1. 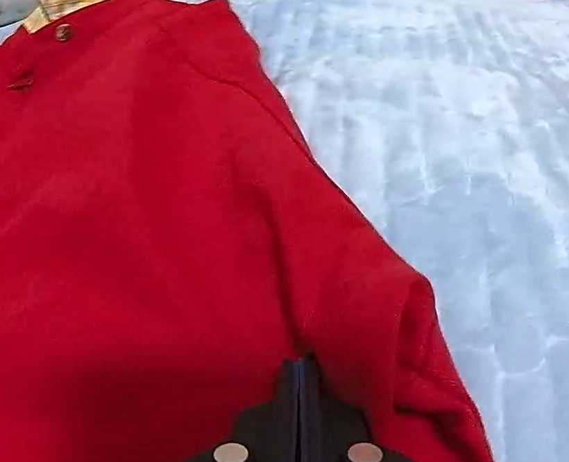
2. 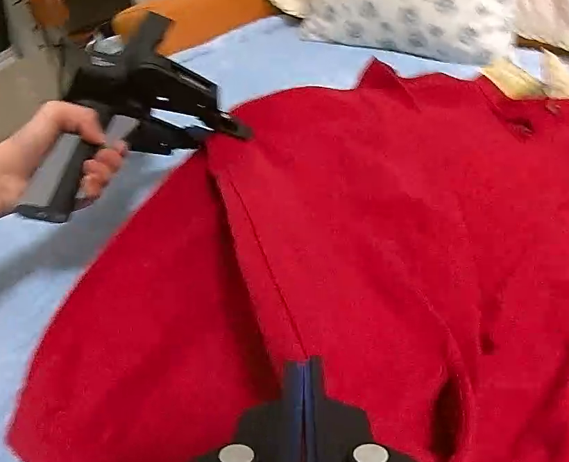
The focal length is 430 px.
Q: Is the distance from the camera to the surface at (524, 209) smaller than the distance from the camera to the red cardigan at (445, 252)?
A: Nope.
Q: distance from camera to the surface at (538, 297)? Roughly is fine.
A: 26 centimetres from the camera.
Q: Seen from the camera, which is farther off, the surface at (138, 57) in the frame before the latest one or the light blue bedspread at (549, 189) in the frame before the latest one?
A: The surface at (138, 57) in the frame before the latest one is the more distant one.
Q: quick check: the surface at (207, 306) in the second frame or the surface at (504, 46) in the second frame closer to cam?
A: The surface at (207, 306) in the second frame, I think.
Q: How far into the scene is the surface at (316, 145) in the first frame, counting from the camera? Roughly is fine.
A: The depth is 20 centimetres.
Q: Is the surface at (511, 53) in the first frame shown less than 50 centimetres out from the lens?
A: Yep.
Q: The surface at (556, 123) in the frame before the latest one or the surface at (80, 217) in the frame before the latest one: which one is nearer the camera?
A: The surface at (80, 217) in the frame before the latest one is in front.
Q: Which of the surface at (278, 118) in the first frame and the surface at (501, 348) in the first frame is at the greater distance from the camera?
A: The surface at (278, 118) in the first frame lies farther out.
